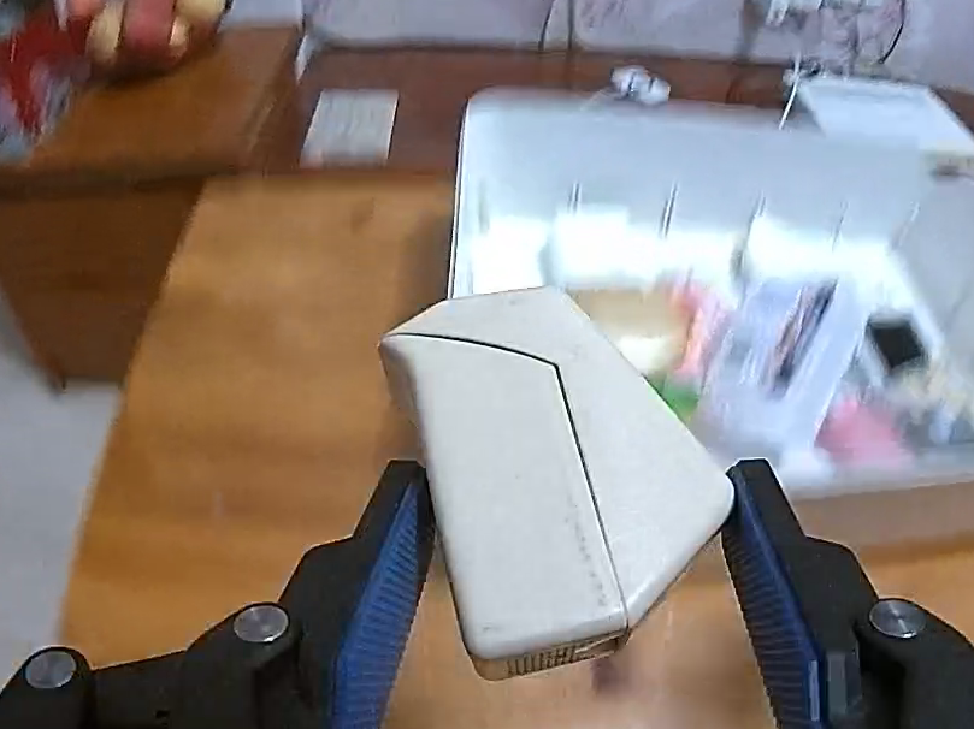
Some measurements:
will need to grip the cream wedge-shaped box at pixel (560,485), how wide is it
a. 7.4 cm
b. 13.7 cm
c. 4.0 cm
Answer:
c
